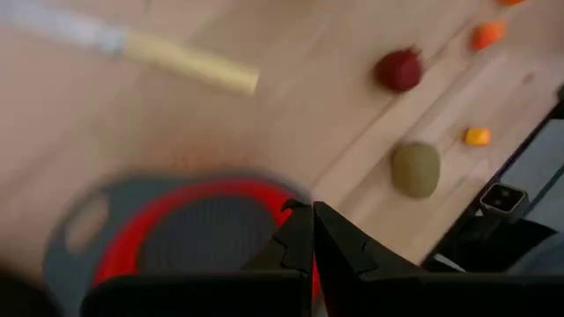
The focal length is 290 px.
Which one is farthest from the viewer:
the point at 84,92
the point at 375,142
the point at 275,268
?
the point at 375,142

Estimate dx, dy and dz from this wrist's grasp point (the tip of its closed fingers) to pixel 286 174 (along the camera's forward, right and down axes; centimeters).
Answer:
(19.6, -0.7, -0.5)

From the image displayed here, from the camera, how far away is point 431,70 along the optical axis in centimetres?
35.0

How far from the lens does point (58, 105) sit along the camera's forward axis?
0.216 m

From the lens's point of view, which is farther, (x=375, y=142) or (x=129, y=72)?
(x=375, y=142)

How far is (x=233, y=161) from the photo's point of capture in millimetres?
280

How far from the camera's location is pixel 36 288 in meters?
0.234

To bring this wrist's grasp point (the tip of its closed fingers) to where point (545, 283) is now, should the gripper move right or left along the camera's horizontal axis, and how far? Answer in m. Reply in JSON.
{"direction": "right", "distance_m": 0.022}

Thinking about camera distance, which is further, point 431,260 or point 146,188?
point 431,260

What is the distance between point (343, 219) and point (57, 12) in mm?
249

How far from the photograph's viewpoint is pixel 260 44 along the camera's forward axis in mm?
264

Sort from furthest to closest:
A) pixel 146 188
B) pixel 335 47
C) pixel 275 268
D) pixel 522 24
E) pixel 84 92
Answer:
pixel 522 24, pixel 335 47, pixel 146 188, pixel 84 92, pixel 275 268

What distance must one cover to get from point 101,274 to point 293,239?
0.254 meters

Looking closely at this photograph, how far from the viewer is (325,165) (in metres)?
0.322

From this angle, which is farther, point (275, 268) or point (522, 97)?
point (522, 97)

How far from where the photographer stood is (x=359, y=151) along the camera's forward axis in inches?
13.24

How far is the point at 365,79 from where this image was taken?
0.317 meters

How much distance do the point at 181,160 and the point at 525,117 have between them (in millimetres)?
517

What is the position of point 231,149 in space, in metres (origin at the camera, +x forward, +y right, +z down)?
(0.276, -0.051, -0.012)

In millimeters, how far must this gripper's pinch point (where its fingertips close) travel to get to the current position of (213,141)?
180

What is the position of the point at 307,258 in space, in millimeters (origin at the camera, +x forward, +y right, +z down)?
(64, 5, 22)

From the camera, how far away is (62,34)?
0.680ft

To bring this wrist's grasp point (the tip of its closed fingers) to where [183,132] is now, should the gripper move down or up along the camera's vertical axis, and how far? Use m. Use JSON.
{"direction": "up", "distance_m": 0.045}

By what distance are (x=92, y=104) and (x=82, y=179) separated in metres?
0.062

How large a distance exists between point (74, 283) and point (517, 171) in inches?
25.04

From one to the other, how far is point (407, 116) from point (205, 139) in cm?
24.5

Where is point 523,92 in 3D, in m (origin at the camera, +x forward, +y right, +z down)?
(0.432, 0.368, -0.105)
